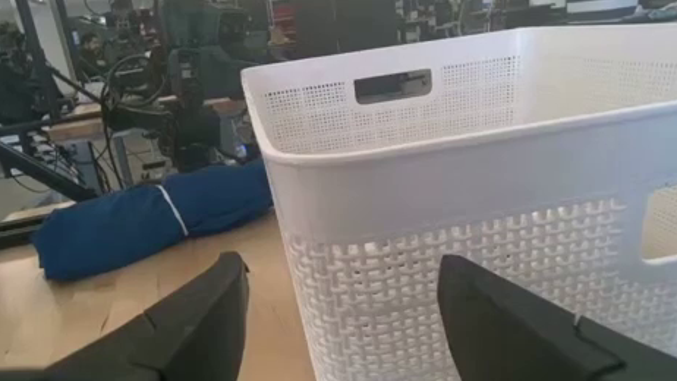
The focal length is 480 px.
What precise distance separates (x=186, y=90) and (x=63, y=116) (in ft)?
5.649

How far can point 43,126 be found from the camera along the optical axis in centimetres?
183.5

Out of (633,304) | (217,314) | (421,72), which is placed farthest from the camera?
(421,72)

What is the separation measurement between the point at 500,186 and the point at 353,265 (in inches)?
2.00

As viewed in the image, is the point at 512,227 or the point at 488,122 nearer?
the point at 512,227

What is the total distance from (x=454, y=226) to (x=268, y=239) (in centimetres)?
48.2

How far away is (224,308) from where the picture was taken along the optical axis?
8.1 centimetres

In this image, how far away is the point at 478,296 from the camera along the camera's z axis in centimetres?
8.6

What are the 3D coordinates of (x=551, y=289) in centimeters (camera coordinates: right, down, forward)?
(7.4, 3.5, 16.8)

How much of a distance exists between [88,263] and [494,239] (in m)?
0.533

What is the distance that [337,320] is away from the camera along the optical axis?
16.2 cm

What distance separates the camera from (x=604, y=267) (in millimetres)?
170

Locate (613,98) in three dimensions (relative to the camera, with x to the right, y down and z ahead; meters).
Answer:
(0.225, -0.075, 0.406)

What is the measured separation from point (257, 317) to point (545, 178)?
1.143ft

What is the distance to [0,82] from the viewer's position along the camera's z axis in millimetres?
1861

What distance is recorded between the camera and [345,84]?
1.552 ft

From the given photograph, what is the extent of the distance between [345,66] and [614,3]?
3.594 m

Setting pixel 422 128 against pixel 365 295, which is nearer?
pixel 365 295

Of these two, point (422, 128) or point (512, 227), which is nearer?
point (512, 227)

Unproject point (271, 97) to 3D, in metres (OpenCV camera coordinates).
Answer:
(-0.066, -0.090, 0.457)

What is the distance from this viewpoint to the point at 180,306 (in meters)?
0.074

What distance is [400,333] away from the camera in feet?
0.553

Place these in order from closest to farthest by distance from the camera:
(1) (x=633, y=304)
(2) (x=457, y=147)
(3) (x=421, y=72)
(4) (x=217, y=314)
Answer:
1. (4) (x=217, y=314)
2. (2) (x=457, y=147)
3. (1) (x=633, y=304)
4. (3) (x=421, y=72)
